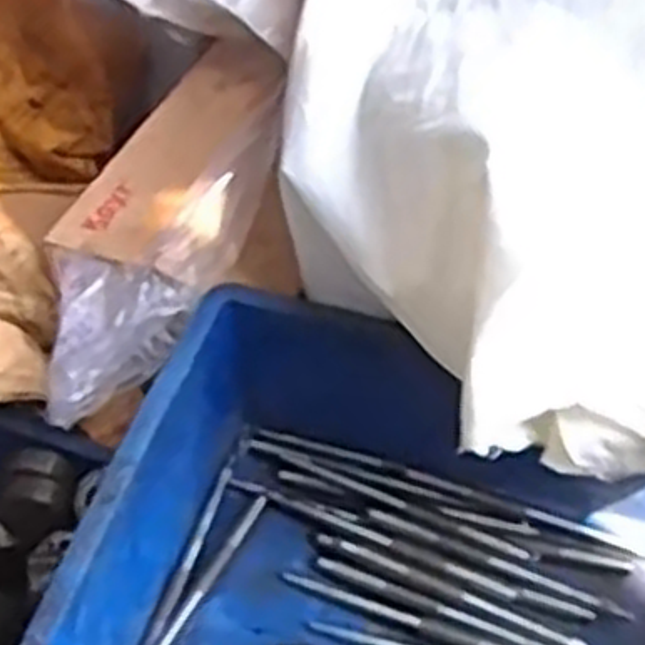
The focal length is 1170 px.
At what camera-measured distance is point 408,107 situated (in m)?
0.669

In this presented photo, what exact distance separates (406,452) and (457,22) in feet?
1.019

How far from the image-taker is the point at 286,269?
0.828 metres

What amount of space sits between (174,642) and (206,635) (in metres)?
0.031

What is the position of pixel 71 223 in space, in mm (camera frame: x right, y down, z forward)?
(-185, -73, 869)

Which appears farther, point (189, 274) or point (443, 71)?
point (189, 274)

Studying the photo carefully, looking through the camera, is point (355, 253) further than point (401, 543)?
No

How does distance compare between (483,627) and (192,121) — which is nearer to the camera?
(483,627)

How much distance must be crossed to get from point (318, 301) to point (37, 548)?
25.4 centimetres

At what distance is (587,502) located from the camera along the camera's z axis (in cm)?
80.9

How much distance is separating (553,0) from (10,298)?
0.472 meters

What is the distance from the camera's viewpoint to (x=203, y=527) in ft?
2.653

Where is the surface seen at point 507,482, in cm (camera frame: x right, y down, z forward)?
(13.2, 11.4, 83.1)

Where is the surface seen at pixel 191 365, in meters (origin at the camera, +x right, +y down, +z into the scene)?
(-0.083, 0.027, 0.748)

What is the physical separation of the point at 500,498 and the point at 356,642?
148 millimetres

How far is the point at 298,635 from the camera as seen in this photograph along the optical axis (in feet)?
2.548

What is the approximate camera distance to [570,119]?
1.872 ft

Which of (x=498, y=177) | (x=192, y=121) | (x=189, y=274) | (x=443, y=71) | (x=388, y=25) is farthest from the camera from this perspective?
(x=192, y=121)

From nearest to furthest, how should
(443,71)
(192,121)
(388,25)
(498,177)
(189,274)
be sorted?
1. (498,177)
2. (443,71)
3. (388,25)
4. (189,274)
5. (192,121)

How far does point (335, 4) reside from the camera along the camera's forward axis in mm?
745

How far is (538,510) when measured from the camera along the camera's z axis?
82.5 cm

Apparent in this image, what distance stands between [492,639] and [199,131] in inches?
17.69

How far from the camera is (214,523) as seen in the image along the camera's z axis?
813 millimetres
